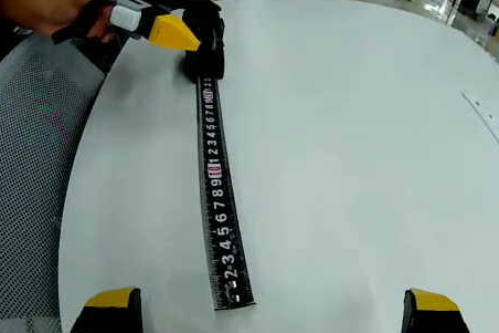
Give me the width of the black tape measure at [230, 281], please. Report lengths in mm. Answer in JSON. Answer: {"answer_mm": 23}
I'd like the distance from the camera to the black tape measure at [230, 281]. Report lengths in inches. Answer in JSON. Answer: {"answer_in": 5.2}
